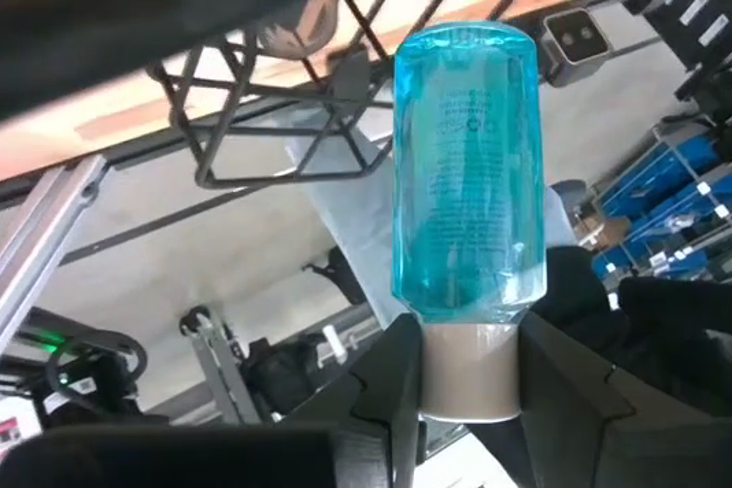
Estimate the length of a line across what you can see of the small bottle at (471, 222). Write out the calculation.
True size ≈ 3.2 cm
Edge pixels: (394, 222), (542, 222)
Size in the image = 542 - 394 = 148 px
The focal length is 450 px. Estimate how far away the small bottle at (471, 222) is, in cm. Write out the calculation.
Distance = focal length · true size / size in the image = 450 · 3.2 / 148 = 9.7 cm
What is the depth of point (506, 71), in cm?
9.3
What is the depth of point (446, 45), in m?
0.09
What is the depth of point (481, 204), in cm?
9.0
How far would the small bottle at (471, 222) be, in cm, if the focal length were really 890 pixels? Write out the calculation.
Distance = focal length · true size / size in the image = 890 · 3.2 / 148 = 19.2 cm
